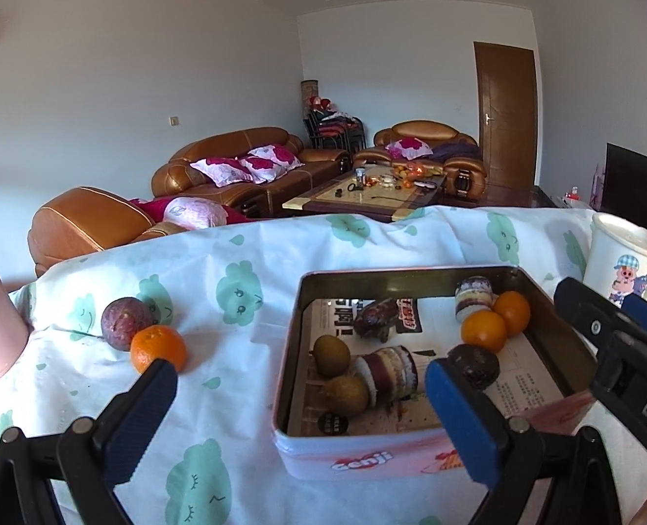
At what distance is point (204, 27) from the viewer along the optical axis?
230.4 cm

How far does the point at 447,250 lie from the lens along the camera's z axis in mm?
280

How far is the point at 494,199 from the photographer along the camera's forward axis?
10.557 ft

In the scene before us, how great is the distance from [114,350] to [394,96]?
4.47 meters

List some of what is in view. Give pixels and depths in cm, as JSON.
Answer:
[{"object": "loose orange", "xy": [159, 349], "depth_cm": 19.2}, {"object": "layered cake roll", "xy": [472, 295], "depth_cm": 22.2}, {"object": "dark wrinkly passion fruit", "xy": [475, 364], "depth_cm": 16.7}, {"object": "purple passion fruit", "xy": [126, 323], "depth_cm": 21.0}, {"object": "pink tin", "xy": [357, 460], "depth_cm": 11.9}, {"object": "dark wrapped snack", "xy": [374, 320], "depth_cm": 20.9}]

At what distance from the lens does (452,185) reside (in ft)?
9.88

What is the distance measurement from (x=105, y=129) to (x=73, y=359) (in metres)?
2.44

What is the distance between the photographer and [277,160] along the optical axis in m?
2.85

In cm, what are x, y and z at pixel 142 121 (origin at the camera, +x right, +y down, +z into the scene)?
(-154.2, -126.3, 205.3)

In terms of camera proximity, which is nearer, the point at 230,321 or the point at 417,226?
the point at 230,321

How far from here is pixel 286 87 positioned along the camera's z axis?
3771 millimetres

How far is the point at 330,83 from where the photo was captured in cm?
399.0

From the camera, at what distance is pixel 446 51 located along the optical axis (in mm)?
3142

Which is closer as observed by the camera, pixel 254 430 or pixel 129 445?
pixel 129 445

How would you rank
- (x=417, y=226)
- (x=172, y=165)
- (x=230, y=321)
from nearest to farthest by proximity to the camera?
(x=230, y=321), (x=417, y=226), (x=172, y=165)

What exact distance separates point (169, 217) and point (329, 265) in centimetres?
119.9

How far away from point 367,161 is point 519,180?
2346 mm

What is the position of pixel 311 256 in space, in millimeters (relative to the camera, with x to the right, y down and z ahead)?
(-12, -5, 278)
